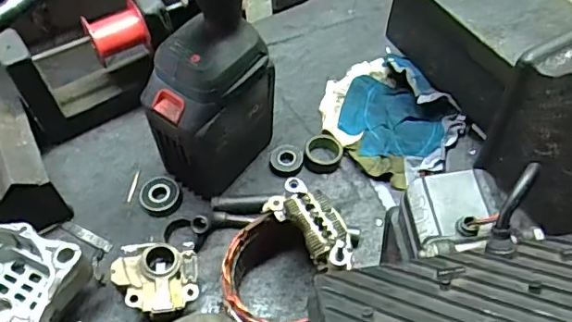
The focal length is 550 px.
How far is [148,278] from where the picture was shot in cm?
50.0

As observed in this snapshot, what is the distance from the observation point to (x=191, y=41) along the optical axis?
459mm

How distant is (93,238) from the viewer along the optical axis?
554 millimetres

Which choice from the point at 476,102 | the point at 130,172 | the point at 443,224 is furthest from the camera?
the point at 130,172

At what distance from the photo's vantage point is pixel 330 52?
70.2 centimetres

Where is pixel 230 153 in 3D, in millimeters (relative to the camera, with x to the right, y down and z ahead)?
(-55, -8, 539)

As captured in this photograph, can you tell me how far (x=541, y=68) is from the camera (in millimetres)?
413

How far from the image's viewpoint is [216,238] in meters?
0.551

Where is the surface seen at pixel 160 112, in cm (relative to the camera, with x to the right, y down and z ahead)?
(-10.9, -4.2, 47.5)

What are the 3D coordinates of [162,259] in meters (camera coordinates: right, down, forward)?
(-0.116, 0.092, 0.513)

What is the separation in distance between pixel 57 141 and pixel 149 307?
23.8 centimetres

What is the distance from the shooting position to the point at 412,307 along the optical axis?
10.77 inches

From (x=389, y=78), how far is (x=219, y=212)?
26.6 centimetres

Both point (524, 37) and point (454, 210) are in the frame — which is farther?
point (524, 37)

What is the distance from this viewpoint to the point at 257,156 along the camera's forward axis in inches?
23.87

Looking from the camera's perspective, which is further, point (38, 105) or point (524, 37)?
point (38, 105)

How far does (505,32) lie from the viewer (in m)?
0.485

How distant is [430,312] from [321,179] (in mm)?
325

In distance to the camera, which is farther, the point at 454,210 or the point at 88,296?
the point at 88,296

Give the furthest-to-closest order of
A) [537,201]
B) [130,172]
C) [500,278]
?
[130,172] → [537,201] → [500,278]

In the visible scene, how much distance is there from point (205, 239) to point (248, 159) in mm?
100

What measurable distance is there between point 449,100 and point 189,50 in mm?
278

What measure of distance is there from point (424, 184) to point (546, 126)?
0.132 meters
